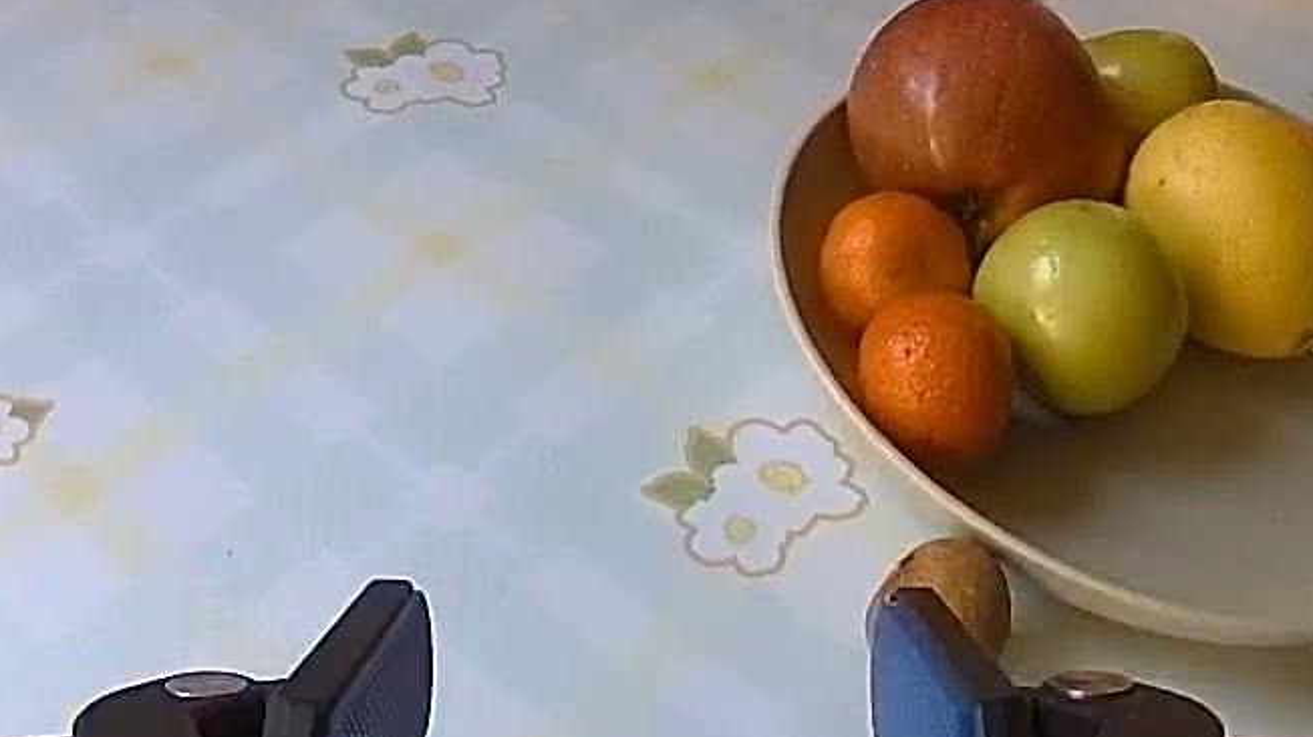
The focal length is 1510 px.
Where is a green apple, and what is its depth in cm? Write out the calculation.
Location: (1080, 292)
Edges: (1033, 212), (1141, 395)
Size in the image = √((1141 − 1033)² + (395 − 212)²) = 212 px
Actual size ≈ 4.6 cm
Distance from the camera = focal length × actual size / size in the image = 1510 × 4.6 / 212 = 32.8 cm
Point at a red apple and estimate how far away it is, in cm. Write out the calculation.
Location: (979, 103)
Edges: (854, 154), (1093, 70)
Size in the image = √((1093 − 854)² + (154 − 70)²) = 253 px
Actual size ≈ 6.0 cm
Distance from the camera = focal length × actual size / size in the image = 1510 × 6.0 / 253 = 35.8 cm
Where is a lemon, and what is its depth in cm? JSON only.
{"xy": [1237, 194], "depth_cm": 32.0}
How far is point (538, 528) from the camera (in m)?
0.296
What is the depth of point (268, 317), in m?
0.332
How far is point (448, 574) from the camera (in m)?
0.285
